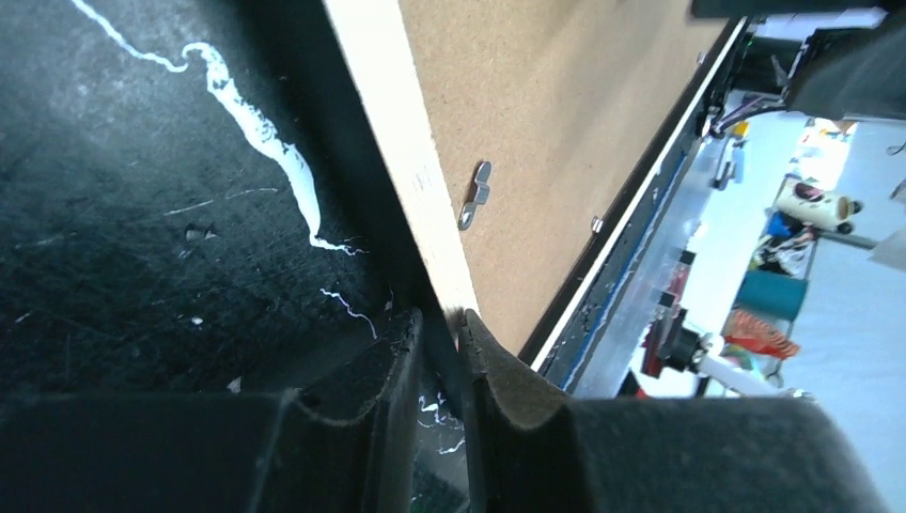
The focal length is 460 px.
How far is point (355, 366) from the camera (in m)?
0.095
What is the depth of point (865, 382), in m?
2.144
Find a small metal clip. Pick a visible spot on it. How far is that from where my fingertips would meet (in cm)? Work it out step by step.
Where the fingertips would meet: at (437, 316), depth ≈ 14.9 cm
Small metal clip: at (482, 193), depth ≈ 15.1 cm
Ahead = object depth - fingertip depth = 15.1 - 14.9 = 0.2 cm
Right of the fingertips ≈ 1.5 cm
Down from the fingertips ≈ -4.0 cm
Distance = √(ahead² + right² + down²) = √(0.2² + 1.5² + (-4.0)²) = 4.3 cm
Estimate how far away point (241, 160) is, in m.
0.089
